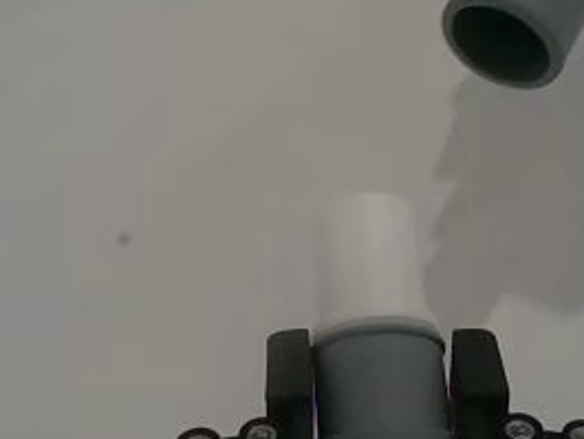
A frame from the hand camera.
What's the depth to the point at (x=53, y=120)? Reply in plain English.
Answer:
About 34.1 centimeters from the camera.
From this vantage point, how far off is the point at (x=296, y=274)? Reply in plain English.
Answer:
26.9 centimeters, roughly.
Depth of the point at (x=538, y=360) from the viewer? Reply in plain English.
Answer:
It's about 23.2 centimeters away.
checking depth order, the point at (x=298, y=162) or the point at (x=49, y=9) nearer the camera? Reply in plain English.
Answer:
Should be the point at (x=298, y=162).
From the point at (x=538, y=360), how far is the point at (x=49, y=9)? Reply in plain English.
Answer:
I'd say 25.8 centimeters.
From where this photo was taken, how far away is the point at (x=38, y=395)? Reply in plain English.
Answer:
27.1 centimeters, roughly.
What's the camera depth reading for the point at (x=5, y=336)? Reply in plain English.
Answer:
I'd say 28.8 centimeters.
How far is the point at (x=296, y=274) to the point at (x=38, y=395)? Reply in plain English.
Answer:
My estimate is 8.8 centimeters.
